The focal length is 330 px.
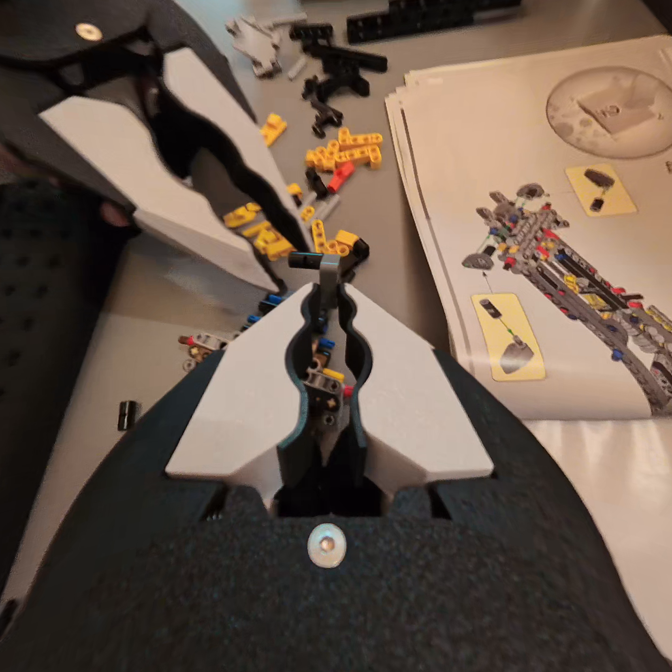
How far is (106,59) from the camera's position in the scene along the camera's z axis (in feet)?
0.40

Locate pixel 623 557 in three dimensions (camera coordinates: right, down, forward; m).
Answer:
(0.123, 0.095, 0.147)

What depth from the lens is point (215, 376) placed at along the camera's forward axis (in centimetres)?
8.7

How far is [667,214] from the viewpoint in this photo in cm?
18.8

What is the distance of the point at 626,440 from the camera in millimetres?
159

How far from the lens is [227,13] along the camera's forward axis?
1.005 ft

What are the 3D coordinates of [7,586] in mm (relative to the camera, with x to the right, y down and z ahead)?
(-172, 130, 175)

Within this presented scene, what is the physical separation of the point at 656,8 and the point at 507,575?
0.40m

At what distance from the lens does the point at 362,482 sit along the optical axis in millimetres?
168

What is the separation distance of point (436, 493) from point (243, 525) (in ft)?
0.11

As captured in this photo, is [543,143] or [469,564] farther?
[543,143]

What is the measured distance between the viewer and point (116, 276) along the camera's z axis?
0.23 metres

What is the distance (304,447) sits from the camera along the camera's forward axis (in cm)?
7.7

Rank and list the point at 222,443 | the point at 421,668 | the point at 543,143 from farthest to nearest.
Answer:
1. the point at 543,143
2. the point at 222,443
3. the point at 421,668

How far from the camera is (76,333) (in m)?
0.21

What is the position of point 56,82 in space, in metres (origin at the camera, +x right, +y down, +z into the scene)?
(-0.104, -0.094, 0.115)

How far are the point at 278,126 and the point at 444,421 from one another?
0.26 meters

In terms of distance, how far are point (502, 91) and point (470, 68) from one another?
3.6cm

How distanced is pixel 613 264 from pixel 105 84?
0.847 feet

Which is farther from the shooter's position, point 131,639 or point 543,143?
point 543,143

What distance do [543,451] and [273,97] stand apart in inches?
12.27

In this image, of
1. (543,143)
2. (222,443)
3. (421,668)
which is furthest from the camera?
(543,143)
